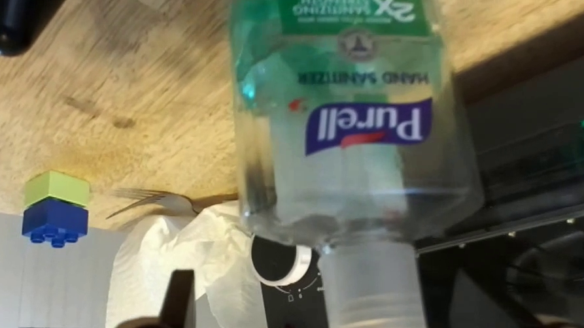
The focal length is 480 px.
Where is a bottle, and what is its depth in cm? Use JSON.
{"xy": [360, 169], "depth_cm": 13.6}
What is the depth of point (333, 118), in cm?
13.9
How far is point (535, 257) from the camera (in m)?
0.377
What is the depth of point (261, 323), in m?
0.380
